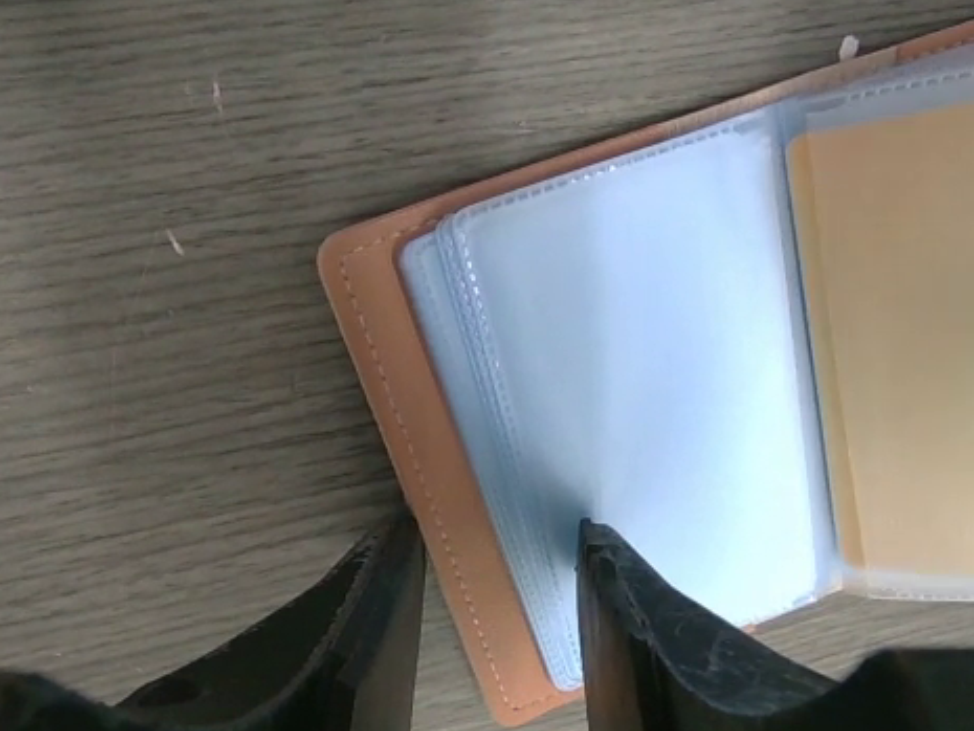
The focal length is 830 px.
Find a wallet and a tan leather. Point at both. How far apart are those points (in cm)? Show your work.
Wallet: at (790, 334), depth ≈ 14.7 cm
Tan leather: at (357, 260), depth ≈ 13.1 cm
Gap in the image plane ≈ 7.5 cm
Depth gap = 14.7 - 13.1 = 1.6 cm
Total distance = sqrt(gap in the image plane^2 + depth gap^2) = sqrt(7.5^2 + 1.6^2) = 7.7 cm
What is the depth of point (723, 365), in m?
0.146
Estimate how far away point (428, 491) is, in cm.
14.6
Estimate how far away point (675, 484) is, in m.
0.152
